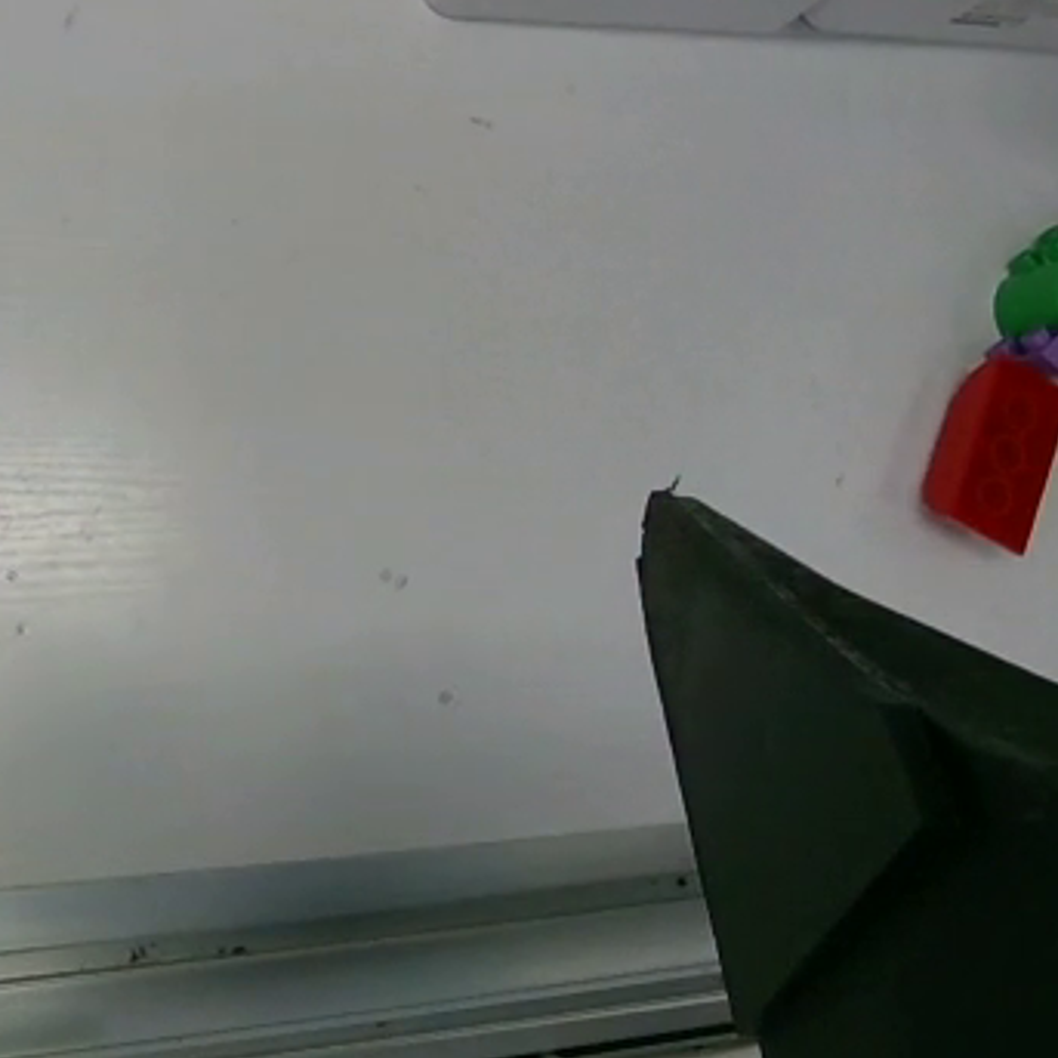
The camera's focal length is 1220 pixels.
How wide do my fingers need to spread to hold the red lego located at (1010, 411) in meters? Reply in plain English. 0.038 m wide.
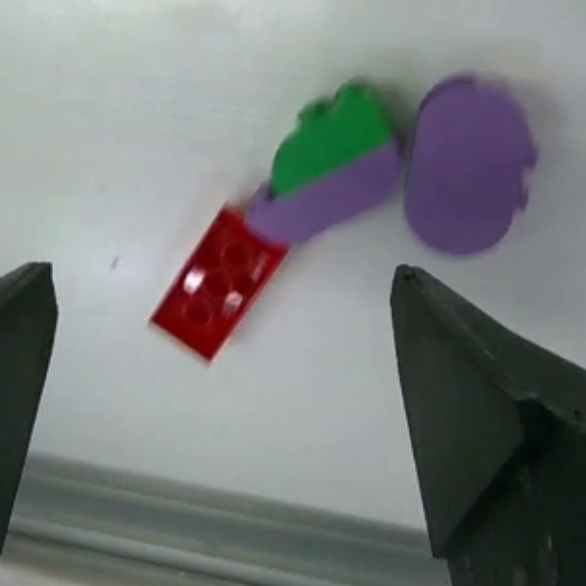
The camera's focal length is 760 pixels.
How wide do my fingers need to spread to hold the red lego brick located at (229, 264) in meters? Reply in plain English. 0.031 m wide.
